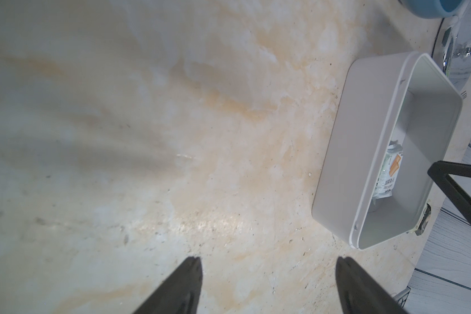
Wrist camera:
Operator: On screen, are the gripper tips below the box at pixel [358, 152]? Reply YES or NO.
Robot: YES
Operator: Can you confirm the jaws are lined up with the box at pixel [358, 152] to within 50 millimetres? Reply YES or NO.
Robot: NO
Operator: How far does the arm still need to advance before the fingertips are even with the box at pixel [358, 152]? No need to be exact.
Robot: 98 millimetres
